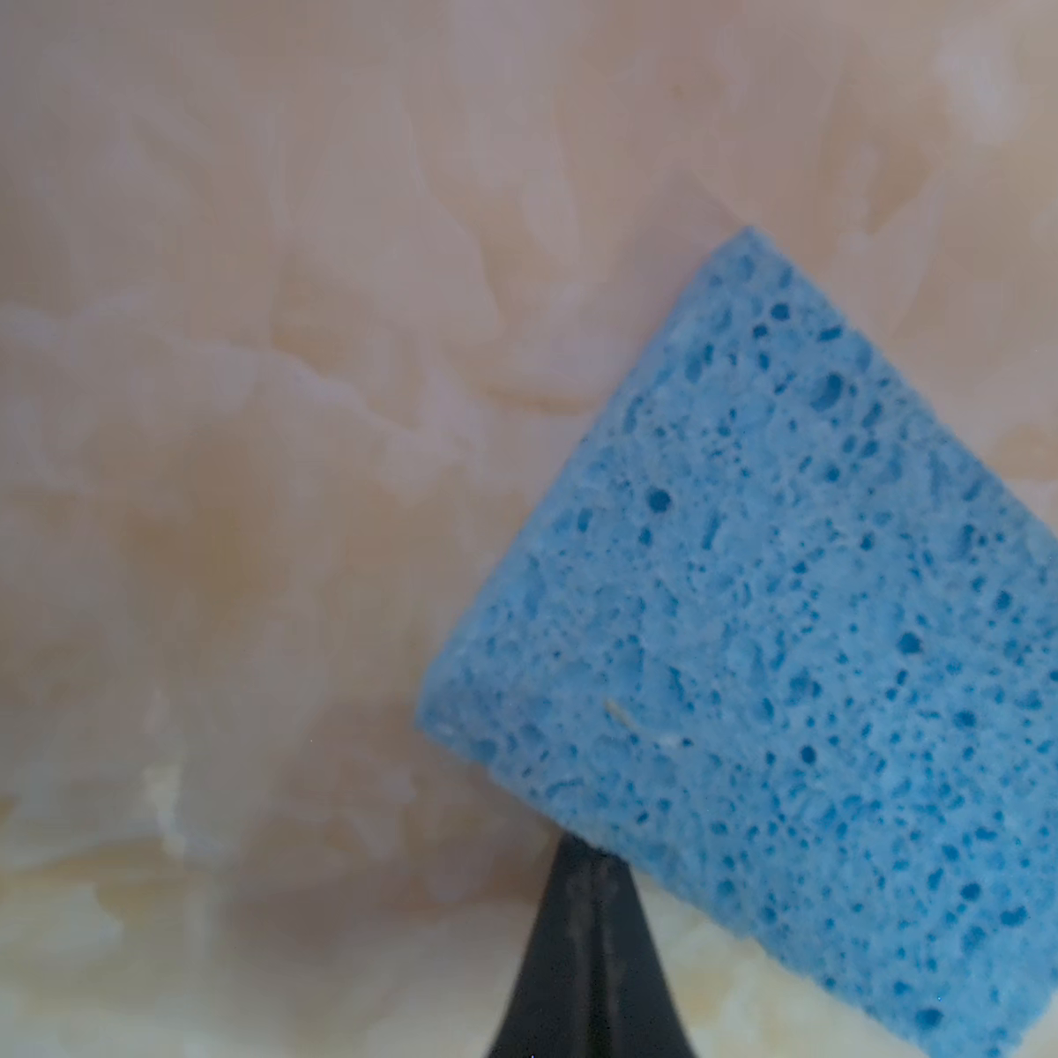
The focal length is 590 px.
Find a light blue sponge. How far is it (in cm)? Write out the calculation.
Position in the image: (786, 659)
Edge pixels: (692, 902), (991, 473)
Apparent span = sqrt((991 - 692)**2 + (902 - 473)**2) = 523 px
Real span ~ 7.9 cm
Depth = focal length * real span / apparent span = 590 * 7.9 / 523 = 8.9 cm
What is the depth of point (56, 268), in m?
0.074
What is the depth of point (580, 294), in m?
0.086
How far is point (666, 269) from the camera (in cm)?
8.7
